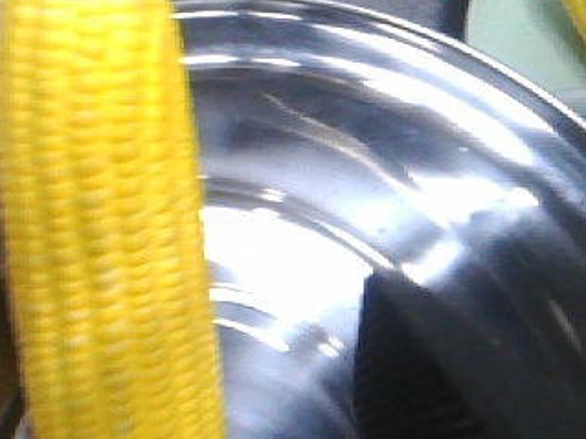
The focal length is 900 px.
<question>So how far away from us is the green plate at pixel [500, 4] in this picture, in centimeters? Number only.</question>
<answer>44.2</answer>
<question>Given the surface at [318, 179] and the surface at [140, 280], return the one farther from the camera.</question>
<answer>surface at [318, 179]</answer>
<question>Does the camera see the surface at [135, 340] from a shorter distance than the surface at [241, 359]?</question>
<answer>Yes</answer>
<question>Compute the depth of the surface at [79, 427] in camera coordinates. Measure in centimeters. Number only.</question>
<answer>20.9</answer>
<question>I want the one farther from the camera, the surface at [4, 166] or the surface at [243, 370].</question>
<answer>surface at [243, 370]</answer>
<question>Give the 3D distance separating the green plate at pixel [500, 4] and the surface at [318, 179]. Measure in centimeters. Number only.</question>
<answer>20.9</answer>
